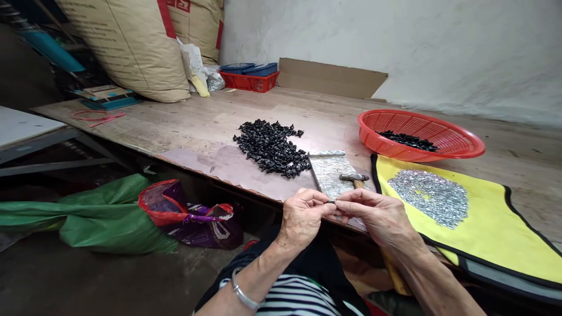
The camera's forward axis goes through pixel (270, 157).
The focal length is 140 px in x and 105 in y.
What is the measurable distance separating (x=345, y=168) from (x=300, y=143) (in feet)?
0.569

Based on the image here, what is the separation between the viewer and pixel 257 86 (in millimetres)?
829

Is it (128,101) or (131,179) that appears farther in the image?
(131,179)

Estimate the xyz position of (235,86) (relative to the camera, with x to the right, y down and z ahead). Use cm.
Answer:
(-22.2, -59.1, 87.1)

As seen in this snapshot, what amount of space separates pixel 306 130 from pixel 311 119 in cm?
12.3

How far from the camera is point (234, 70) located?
2.562 feet

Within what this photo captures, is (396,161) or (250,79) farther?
(250,79)

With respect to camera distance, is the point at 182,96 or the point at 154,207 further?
the point at 182,96

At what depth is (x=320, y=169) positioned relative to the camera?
363mm

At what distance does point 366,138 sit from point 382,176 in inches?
6.07

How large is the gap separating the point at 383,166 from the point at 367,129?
0.145 metres

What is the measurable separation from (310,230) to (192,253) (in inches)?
39.60

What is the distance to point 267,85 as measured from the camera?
0.836 m

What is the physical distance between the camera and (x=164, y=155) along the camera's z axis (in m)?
0.411

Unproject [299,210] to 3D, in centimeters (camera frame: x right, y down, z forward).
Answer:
(4.3, 10.6, 20.6)

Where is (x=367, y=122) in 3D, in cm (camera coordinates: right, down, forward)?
(35.5, -17.0, 50.7)

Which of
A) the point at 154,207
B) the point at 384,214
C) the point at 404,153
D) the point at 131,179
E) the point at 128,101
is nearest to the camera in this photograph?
the point at 384,214

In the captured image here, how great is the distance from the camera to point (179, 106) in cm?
66.5

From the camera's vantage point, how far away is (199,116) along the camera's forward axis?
1.940ft

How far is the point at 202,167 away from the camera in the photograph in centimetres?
37.5

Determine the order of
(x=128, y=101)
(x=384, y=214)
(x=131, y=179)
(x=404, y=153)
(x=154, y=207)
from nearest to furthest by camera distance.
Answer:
(x=384, y=214), (x=404, y=153), (x=154, y=207), (x=128, y=101), (x=131, y=179)

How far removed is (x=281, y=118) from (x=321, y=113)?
0.707 feet

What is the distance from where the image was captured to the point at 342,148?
0.460 m
